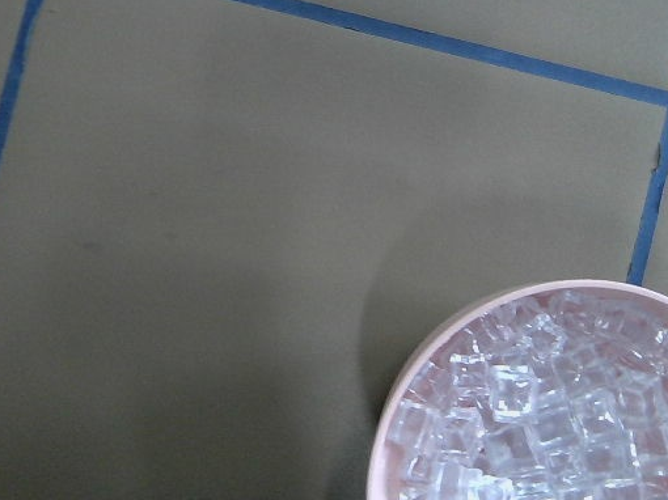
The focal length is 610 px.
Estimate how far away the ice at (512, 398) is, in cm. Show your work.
Real size ~ 2.7 cm
Opposite edges: (512, 365), (512, 419)
Apparent size = 419 - 365 = 54 px
Distance = focal length * real size / apparent size = 610 * 2.7 / 54 = 30.5 cm
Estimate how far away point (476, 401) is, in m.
0.327
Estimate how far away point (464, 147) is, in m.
0.383
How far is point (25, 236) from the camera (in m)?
0.371
